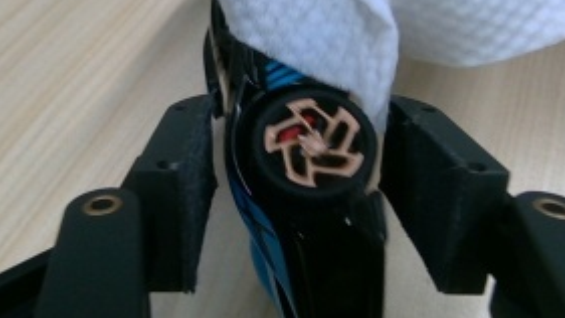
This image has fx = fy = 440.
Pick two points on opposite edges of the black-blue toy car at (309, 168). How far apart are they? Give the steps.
Actual span ≈ 2.7 cm
Opposite edges: (227, 178), (377, 161)
Span in the image = √((377 − 227)² + (178 − 161)²) = 151 px
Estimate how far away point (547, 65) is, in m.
0.154
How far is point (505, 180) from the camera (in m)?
0.068
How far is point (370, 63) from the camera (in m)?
0.088
